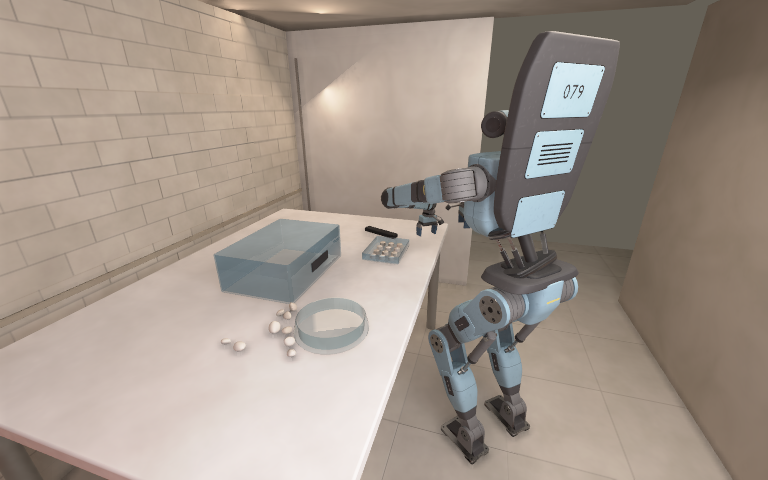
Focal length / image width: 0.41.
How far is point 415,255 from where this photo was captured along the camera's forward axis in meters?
1.798

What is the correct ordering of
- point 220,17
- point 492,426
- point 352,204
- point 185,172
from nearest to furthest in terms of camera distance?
point 492,426 < point 185,172 < point 220,17 < point 352,204

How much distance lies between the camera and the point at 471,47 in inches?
95.26

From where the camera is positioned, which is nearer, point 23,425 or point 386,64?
point 23,425

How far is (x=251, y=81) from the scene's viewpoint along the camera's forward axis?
2.433 meters

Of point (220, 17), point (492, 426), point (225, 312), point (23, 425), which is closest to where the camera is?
point (23, 425)

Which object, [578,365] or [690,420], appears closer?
[690,420]

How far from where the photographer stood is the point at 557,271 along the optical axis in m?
1.246

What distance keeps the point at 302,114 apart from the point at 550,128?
2.418 m

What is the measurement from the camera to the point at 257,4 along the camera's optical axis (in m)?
2.127

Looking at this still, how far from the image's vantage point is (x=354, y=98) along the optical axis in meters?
2.794

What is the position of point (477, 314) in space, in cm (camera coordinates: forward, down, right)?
(131.1, 29.4, 36.9)

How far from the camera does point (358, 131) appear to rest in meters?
2.886

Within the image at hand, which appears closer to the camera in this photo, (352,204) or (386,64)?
(386,64)

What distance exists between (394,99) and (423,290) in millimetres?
1848

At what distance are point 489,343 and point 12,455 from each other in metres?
1.707

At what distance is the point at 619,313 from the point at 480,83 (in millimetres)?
2149

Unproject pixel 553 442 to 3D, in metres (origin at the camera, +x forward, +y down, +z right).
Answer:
(1.675, 1.022, 0.855)

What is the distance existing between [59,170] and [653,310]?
344.6 cm

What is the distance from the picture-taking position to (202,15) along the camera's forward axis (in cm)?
197.5

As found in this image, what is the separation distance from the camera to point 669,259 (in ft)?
7.159

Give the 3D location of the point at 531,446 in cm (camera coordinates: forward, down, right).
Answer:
(165.6, 103.0, 73.6)

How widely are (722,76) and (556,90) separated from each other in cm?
170.0
